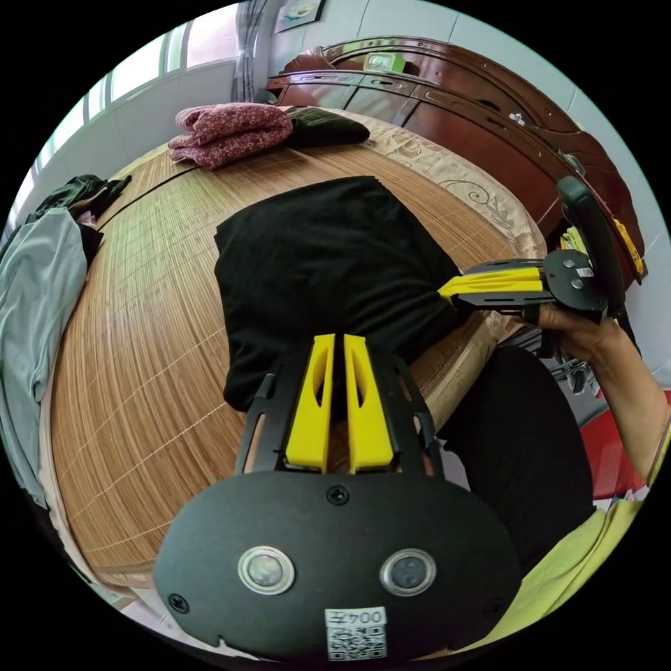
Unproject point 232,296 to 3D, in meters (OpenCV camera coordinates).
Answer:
(-0.118, -0.051, 0.202)

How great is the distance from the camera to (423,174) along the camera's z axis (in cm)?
47.5

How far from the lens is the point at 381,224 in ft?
0.843

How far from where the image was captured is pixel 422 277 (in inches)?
9.54

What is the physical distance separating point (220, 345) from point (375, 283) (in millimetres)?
196

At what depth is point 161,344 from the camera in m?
0.195

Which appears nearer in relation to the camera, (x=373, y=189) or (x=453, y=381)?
(x=453, y=381)

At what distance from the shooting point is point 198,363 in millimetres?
195

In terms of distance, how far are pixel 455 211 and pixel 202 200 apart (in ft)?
2.035

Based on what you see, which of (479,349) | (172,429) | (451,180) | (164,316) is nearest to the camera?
(172,429)

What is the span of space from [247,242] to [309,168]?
385 millimetres

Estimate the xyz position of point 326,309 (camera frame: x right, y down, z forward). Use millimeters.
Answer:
(-12, -35, 208)

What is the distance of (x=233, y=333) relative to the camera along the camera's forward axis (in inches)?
7.57

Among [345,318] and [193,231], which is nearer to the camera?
[345,318]

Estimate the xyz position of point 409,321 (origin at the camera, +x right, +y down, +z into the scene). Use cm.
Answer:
(8.2, -2.3, 21.3)

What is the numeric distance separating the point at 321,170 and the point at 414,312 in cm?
46.8

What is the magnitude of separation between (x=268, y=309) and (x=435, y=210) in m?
0.463

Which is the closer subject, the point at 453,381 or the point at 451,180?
the point at 453,381

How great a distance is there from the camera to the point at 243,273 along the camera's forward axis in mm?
208

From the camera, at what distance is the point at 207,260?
25.1cm

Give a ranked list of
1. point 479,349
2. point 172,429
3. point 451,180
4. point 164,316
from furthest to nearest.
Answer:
1. point 451,180
2. point 479,349
3. point 164,316
4. point 172,429

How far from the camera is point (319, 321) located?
0.666ft

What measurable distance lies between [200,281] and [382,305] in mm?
252
